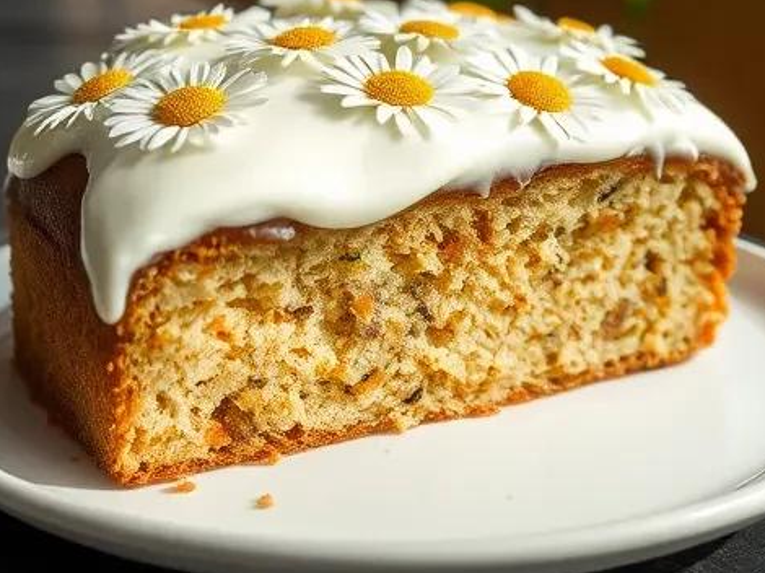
Measure the straight-line distance from the cake slice near 354,228 to the cream cheese frosting near 339,118. Report lengths in cm.
=> A string stretched from the cake slice near 354,228 to the cream cheese frosting near 339,118 would measure 2.4 cm.
